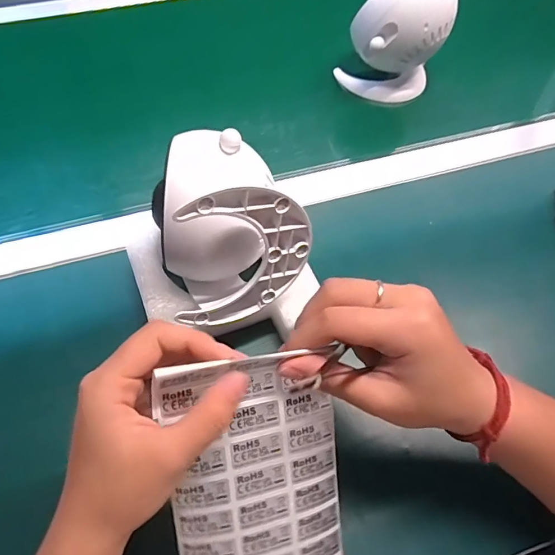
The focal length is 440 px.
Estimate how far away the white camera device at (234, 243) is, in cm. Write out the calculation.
Edges: (229, 128), (229, 332)
Actual size ≈ 15.5 cm
Apparent size = 332 - 128 = 204 px
Distance = focal length * actual size / apparent size = 440 * 15.5 / 204 = 33.4 cm
